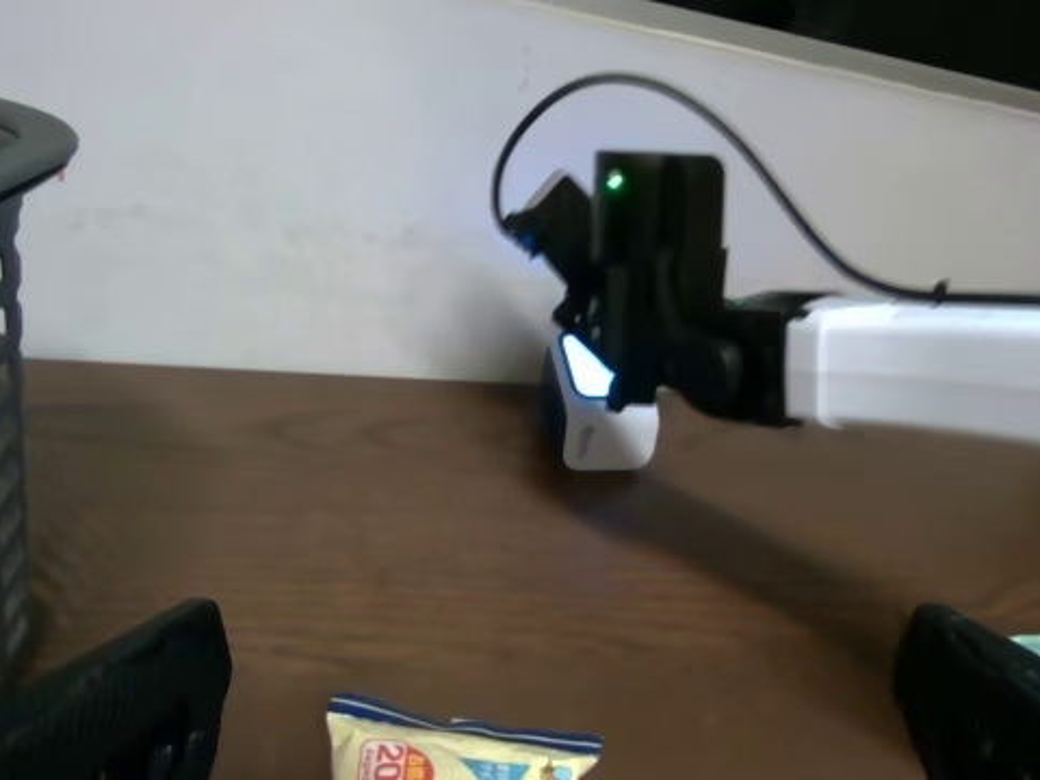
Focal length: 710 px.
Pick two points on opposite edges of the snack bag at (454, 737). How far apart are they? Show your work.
True size: about 13.2 cm
Opposite edges: (332, 737), (596, 737)
Apparent size = 596 - 332 = 264 px
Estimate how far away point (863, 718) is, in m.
0.455
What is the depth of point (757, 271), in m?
0.760
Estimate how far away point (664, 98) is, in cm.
64.4
